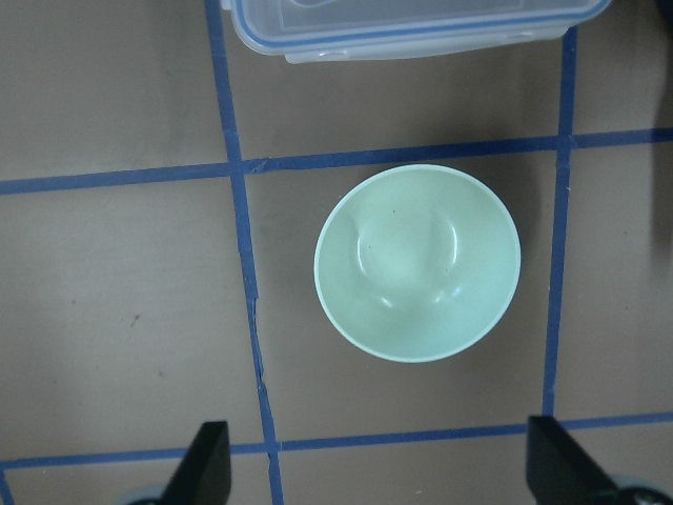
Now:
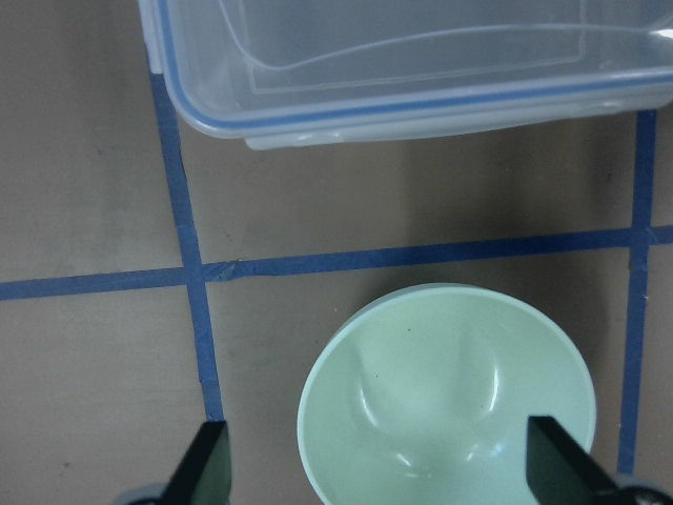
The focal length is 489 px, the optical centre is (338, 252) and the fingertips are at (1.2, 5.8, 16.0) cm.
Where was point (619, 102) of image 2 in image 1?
[532, 32]
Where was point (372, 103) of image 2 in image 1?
[369, 30]
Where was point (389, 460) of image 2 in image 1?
[377, 303]
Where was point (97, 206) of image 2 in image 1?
[165, 115]
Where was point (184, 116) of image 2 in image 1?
[243, 37]
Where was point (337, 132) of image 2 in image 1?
[345, 50]
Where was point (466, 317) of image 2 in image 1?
[432, 193]
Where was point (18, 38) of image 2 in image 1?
out of view
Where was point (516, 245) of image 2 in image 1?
[473, 148]
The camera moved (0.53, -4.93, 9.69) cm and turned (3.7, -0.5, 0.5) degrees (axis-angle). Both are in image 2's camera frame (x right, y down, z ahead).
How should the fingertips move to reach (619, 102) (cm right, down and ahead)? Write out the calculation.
In image 1: (532, 32)
Lens distortion: small
Corrected for the turn = (532, 32) rotated by (-3.7, 0.5, -0.5) degrees = (530, 67)
Parallax in x = 530 − 619 = -89 px
Pixels from centre = 530 − 338 = 192 px
Depth = (focal length × move right − pixels from centre × move ahead) ÷ parallax = (489 × 0.53 − 192 × 9.69) ÷ (-89) = (259.17 − 1860.48) ÷ (-89) = -1601.31 ÷ (-89) = 18.0 cm
Right of the camera = (x − centre x) × depth ÷ focal length = (619 − 338) × 18.0 ÷ 489 = 10.3 cm
Down from the camera = (y − centre y) × depth ÷ focal length = (102 − 252) × 18.0 ÷ 489 = -5.5 cm
Offset = (right, down, depth) − fingertips = (10.3, -5.5, 18.0) − (1.2, 5.8, 16.0) = (9.1, -11.3, 2.0) cm
Between the fingers? no
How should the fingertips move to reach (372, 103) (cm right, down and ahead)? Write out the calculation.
In image 1: (369, 30)
Lens distortion: small
Corrected for the turn = (369, 30) rotated by (-3.7, 0.5, -0.5) degrees = (371, 67)
Parallax in y = 67 − 103 = -36 px
Pixels from centre = 67 − 252 = -185 px
Depth = (focal length × move down − pixels from centre × move ahead) ÷ parallax = (489 × (-4.93) − (-185) × 9.69) ÷ (-36) = (-2410.77 − (-1792.65)) ÷ (-36) = -618.12 ÷ (-36) = 17.2 cm
Right of the camera = (x − centre x) × depth ÷ focal length = (372 − 338) × 17.2 ÷ 489 = 1.2 cm
Down from the camera = (y − centre y) × depth ÷ focal length = (103 − 252) × 17.2 ÷ 489 = -5.2 cm
Offset = (right, down, depth) − fingertips = (1.2, -5.2, 17.2) − (1.2, 5.8, 16.0) = (0.0, -11.0, 1.2) cm
Between the fingers? no
